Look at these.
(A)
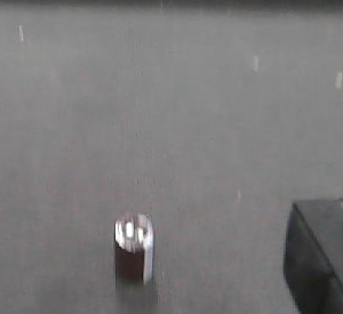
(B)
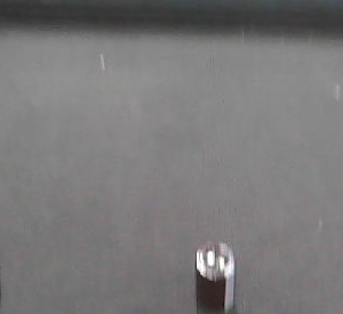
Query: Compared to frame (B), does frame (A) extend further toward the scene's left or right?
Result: right
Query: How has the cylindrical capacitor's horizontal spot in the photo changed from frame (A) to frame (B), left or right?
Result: right
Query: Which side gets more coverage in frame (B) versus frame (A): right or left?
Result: left
